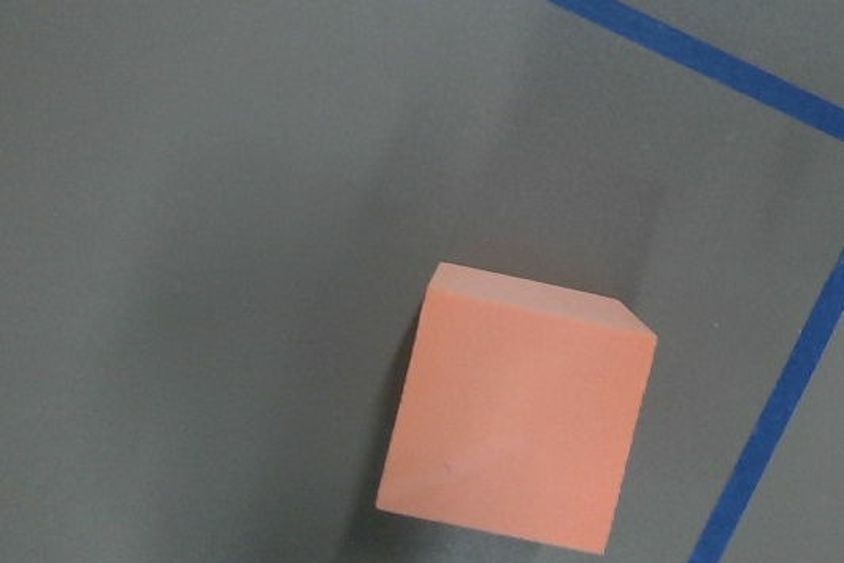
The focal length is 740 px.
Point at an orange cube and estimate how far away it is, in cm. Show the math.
Position in the image: (527, 378)
Endpoints: (406, 382), (631, 436)
Apparent span = √((631 − 406)² + (436 − 382)²) = 231 px
Real span ≈ 6.1 cm
Depth = focal length × real span ÷ apparent span = 740 × 6.1 ÷ 231 = 19.5 cm
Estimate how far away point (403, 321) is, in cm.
25.3
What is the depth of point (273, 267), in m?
0.251
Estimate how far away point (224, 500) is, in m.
0.254
